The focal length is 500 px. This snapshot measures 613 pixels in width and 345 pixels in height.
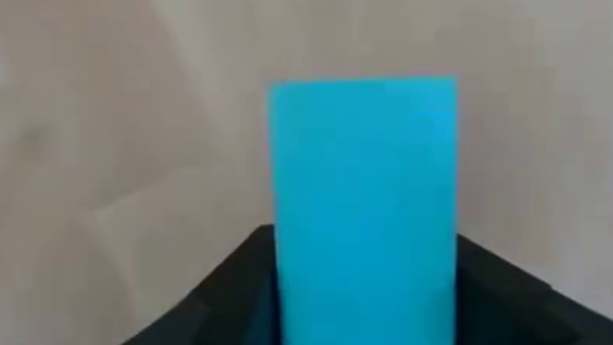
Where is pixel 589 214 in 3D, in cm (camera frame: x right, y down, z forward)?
(8.2, 1.2, 14.4)

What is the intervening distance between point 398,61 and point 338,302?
85mm

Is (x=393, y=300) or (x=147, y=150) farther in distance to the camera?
(x=147, y=150)

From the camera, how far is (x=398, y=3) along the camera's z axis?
0.472ft

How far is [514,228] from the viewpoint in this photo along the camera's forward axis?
14.6 centimetres

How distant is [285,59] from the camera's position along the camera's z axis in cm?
14.8

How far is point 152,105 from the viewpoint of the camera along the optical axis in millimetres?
152

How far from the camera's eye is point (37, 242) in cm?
15.8

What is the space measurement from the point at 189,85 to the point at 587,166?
0.389 feet

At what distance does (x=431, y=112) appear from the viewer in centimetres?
8.1

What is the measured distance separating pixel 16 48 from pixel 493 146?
14.7cm

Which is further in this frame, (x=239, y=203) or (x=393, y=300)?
(x=239, y=203)

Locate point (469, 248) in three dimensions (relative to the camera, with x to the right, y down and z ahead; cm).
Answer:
(3.1, 1.4, 9.4)

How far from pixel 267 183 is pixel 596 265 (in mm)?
99

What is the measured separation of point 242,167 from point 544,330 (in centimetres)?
10.3

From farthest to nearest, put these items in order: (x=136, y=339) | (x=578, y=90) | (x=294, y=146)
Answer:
(x=578, y=90) > (x=294, y=146) > (x=136, y=339)

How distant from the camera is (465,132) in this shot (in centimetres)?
14.5

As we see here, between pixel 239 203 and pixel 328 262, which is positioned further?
pixel 239 203

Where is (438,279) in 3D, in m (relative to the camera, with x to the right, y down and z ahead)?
(0.022, 0.018, 0.082)

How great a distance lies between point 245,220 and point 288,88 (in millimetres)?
78

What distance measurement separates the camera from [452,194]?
0.269 feet

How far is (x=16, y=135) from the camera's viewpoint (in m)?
0.156

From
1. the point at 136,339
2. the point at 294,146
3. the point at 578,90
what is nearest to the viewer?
the point at 136,339
